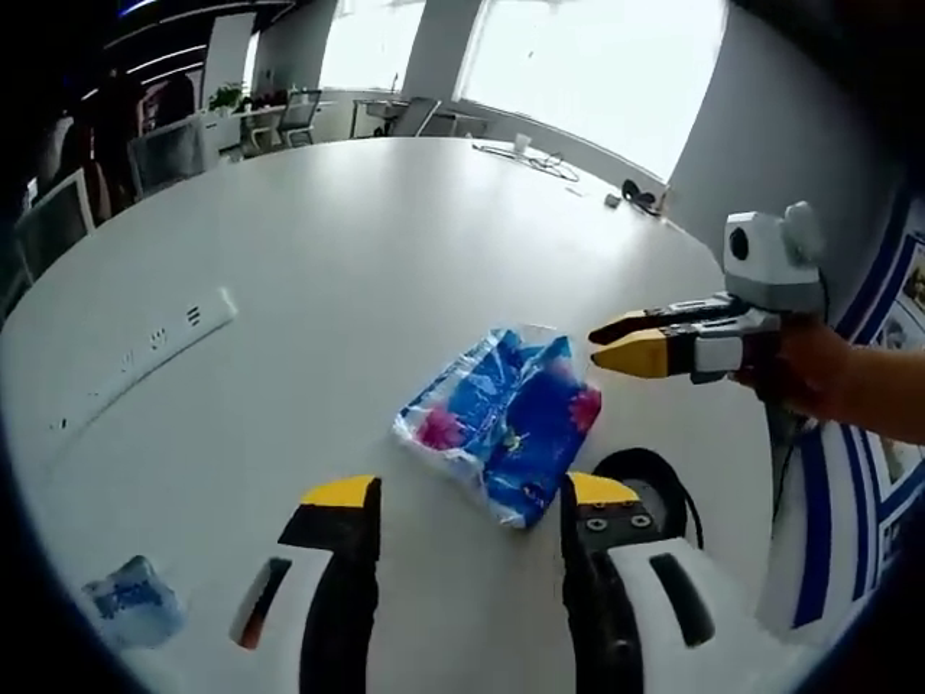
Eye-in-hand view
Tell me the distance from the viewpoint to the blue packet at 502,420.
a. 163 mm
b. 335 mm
a. 163 mm
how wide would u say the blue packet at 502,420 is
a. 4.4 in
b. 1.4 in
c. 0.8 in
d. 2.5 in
a. 4.4 in
